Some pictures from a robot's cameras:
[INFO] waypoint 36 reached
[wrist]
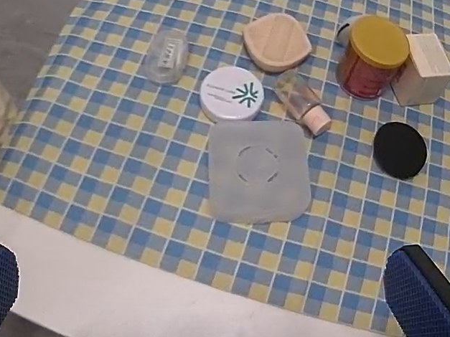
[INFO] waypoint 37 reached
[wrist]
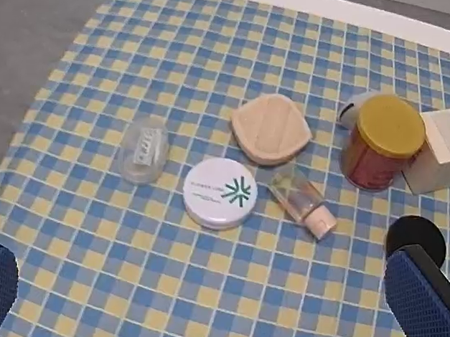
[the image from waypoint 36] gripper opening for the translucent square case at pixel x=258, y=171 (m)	0.08
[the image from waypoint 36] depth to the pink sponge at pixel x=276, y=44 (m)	0.41
